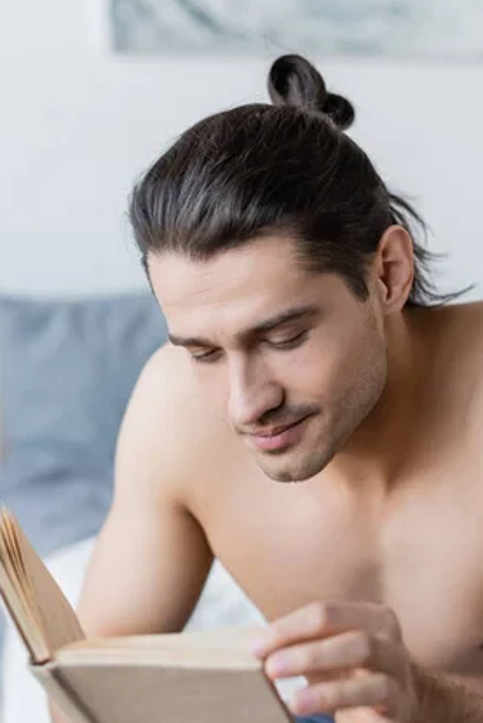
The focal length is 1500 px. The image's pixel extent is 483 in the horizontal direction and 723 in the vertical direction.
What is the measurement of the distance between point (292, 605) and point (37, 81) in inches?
68.1

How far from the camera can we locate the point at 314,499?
1472 mm

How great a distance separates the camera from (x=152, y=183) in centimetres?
132

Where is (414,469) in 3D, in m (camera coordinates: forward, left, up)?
(1.43, -0.17, -0.10)

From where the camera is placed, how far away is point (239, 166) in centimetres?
127

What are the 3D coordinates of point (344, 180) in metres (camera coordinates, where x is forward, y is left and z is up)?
(1.32, -0.09, 0.16)

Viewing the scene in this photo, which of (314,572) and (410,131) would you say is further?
(410,131)

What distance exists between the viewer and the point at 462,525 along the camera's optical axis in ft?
4.59

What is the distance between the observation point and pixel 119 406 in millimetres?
2806

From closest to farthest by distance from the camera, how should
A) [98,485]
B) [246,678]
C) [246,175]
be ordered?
[246,678] → [246,175] → [98,485]

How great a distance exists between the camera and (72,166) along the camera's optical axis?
3001 millimetres

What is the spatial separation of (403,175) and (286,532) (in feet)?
5.63

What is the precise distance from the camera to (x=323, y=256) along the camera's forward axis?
1259 millimetres

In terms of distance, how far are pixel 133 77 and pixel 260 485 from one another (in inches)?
65.8

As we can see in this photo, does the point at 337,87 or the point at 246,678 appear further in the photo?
the point at 337,87

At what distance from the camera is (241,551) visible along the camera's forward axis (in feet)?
4.96

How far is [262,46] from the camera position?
9.82ft

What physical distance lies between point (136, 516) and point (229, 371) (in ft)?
1.09

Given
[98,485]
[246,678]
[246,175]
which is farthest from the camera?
[98,485]

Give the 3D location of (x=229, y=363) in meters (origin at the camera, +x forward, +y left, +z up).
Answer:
(1.23, 0.01, 0.00)

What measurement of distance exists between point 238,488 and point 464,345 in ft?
0.87

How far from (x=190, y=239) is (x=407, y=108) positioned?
1898 millimetres

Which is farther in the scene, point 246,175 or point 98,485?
point 98,485
